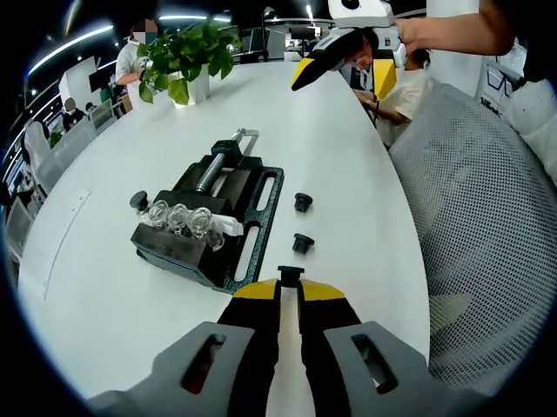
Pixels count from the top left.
Operator: The point at 271,129 is further than the point at 304,177 by how much?
Robot: 9.3cm
Operator: Can you tell how far the point at 425,153 is from the camera?
Robot: 20.2cm
Operator: Give me the range from the camera to the point at 408,171.
Robot: 23.0cm
Operator: quick q: the point at 166,73 farther from cam than the point at 208,305? Yes or no?
Robot: yes
Operator: Guess how far the point at 384,314 is from the lens.
Robot: 11.8cm
Operator: What's the 3D distance the point at 271,129 to the point at 166,73?
Robot: 40.8cm
